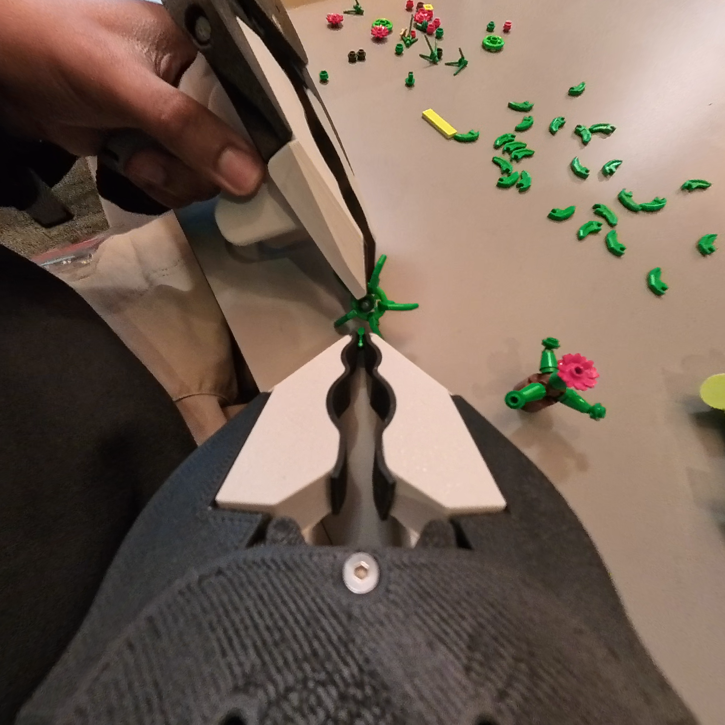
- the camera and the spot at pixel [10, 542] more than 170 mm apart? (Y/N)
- N
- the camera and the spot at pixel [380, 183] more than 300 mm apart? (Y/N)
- N
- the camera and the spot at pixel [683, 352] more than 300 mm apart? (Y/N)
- N
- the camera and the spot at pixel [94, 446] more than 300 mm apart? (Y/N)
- N
